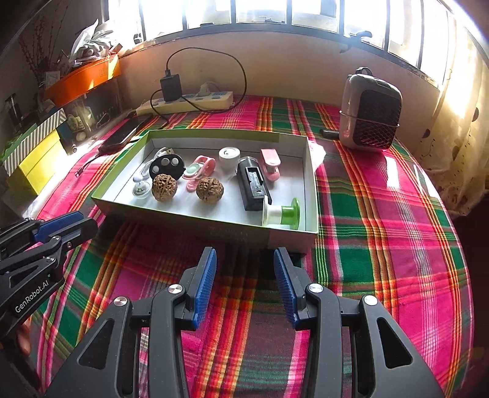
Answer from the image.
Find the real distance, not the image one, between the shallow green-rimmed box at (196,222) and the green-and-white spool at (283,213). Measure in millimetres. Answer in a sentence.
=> As the crow flies, the shallow green-rimmed box to the green-and-white spool is 74 mm.
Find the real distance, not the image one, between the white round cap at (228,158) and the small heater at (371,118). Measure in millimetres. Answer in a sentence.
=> As the crow flies, the white round cap to the small heater is 230 mm.
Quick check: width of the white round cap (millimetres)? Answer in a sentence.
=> The white round cap measures 24 mm across.
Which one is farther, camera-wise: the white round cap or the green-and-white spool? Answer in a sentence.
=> In terms of distance to the camera, between the white round cap and the green-and-white spool the larger belongs to the white round cap.
